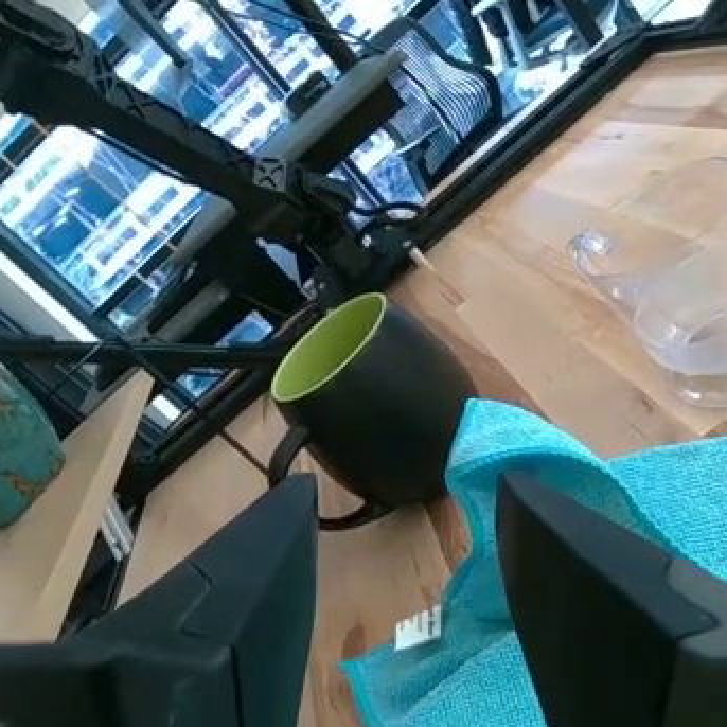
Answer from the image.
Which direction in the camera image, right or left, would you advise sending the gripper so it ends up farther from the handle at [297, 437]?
Right

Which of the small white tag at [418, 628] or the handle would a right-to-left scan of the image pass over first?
The small white tag

